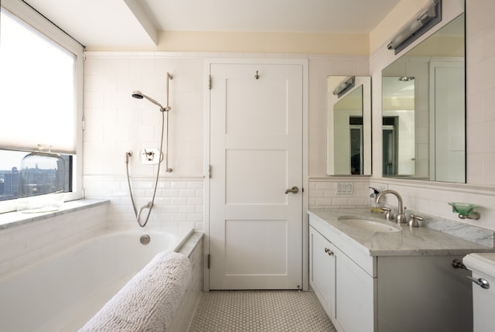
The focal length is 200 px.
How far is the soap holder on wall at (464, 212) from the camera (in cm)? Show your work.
Edges: (448, 204), (478, 206)
Real size ~ 16.6 cm
Size in pixels = sqrt((478 - 448)**2 + (206 - 204)**2) = 30 px
Distance from the camera = focal length * real size / size in pixels = 200 * 16.6 / 30 = 110.7 cm
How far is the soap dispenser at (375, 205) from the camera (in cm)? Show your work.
Edges: (375, 187), (376, 213)
Real size ~ 23.8 cm
Size in pixels = sqrt((376 - 375)**2 + (213 - 187)**2) = 26 px
Distance from the camera = focal length * real size / size in pixels = 200 * 23.8 / 26 = 183.1 cm
